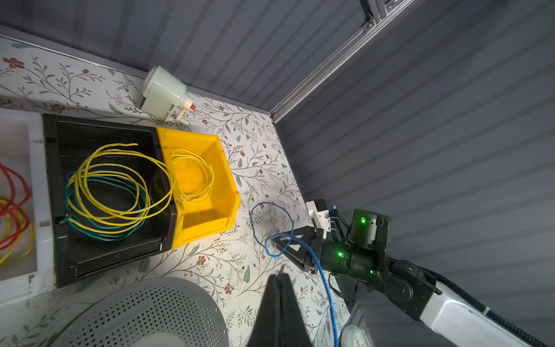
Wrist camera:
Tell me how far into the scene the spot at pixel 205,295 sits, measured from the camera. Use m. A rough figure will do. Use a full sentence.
The spot at pixel 205,295 sits 0.28 m from the camera.
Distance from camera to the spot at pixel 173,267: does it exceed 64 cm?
no
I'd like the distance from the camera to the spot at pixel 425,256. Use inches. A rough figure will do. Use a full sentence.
In this image, the depth of the spot at pixel 425,256 is roughly 21 in.
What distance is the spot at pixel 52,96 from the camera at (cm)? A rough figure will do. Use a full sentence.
The estimated depth of the spot at pixel 52,96 from the camera is 30 cm.
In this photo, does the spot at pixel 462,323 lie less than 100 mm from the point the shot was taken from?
no
